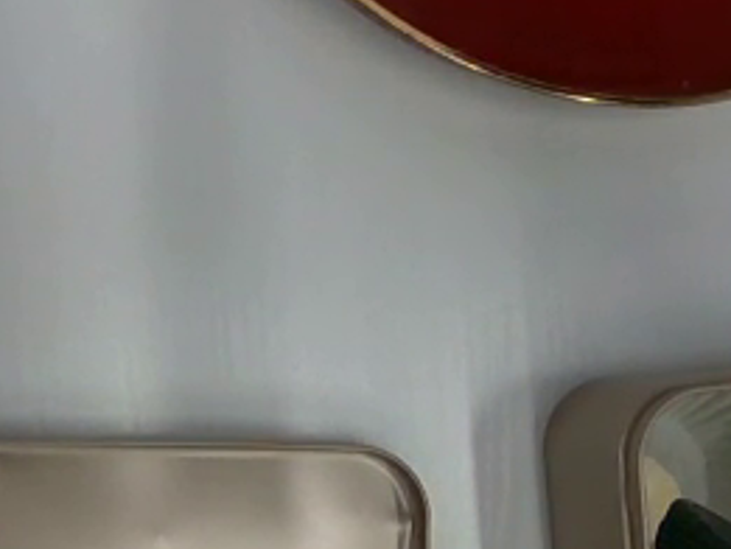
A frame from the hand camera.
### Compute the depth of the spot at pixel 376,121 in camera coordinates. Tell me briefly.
Looks like 0.343 metres.

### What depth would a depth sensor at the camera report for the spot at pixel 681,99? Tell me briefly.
Around 0.342 metres.

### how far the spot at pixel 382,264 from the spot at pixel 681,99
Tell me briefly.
Best guess: 0.104 metres.

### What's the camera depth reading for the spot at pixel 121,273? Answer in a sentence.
That's 0.320 metres.

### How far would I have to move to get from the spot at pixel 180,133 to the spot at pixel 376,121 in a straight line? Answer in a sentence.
My estimate is 0.060 metres.

